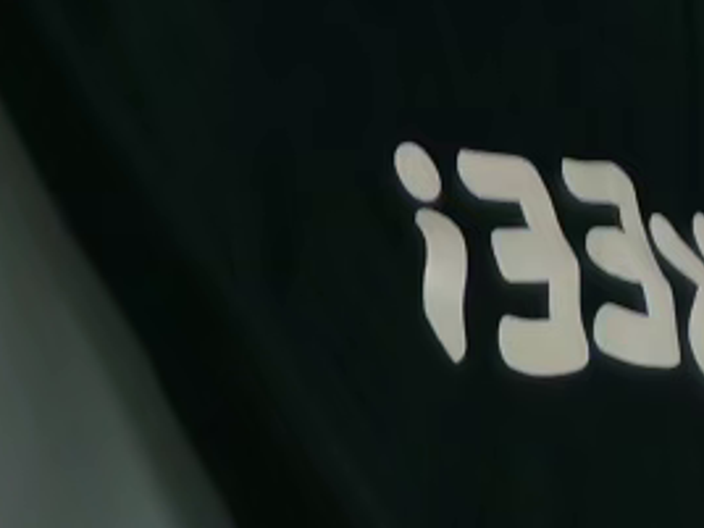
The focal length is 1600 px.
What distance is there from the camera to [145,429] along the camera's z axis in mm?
263

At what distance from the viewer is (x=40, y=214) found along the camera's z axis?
0.264 meters

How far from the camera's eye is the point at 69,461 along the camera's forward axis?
0.250m

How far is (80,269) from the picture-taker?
0.874 feet

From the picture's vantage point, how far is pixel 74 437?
252mm

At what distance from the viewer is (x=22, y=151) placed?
267 mm

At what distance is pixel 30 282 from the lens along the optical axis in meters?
0.258

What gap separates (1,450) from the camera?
242 mm
